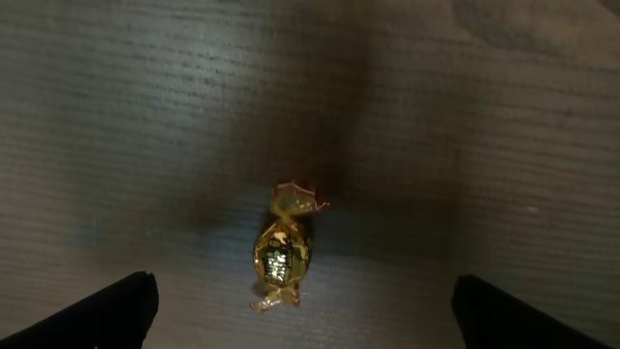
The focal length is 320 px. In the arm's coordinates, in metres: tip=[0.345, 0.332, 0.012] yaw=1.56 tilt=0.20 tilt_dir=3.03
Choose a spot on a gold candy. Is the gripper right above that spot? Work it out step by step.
Gold candy: pixel (281, 249)
Where the gripper would land: (308, 254)
Error right in the picture ≈ -0.009 m
Error up in the picture ≈ 0.002 m
Picture right, in the arm's axes = (cos(yaw), sin(yaw)) = (cos(1.56), sin(1.56)) = (0.011, 1.000)
Picture up, in the arm's axes = (-sin(yaw), cos(yaw)) = (-1.000, 0.011)
Move = error right × picture right + error up × picture up = -0.009 × (0.011, 1.000) + 0.002 × (-1.000, 0.011) = (-0.002, -0.009) m
Target = tip + move = (0.345, 0.332) + (-0.002, -0.009) = (0.343, 0.323) m
Length of the move = √((-0.002)² + (-0.009)²) = 0.009 m
Lined up (within 0.02 m)? 0.009 < 0.02, so yes
